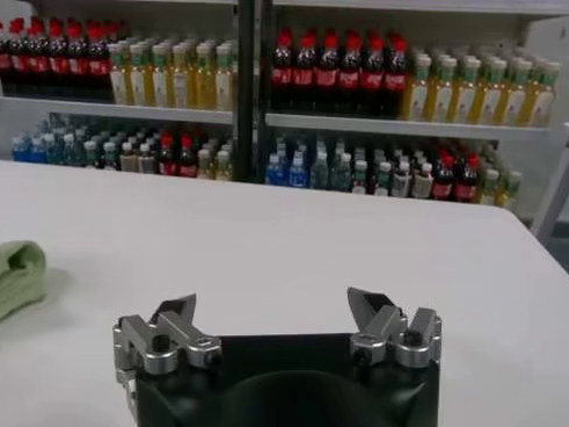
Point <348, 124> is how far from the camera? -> 125 centimetres.
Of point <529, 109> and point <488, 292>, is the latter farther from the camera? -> No.
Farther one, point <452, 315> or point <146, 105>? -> Point <146, 105>.
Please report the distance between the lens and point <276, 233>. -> 49 centimetres.
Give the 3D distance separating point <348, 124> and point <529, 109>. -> 55 centimetres.
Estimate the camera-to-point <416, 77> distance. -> 120 centimetres.
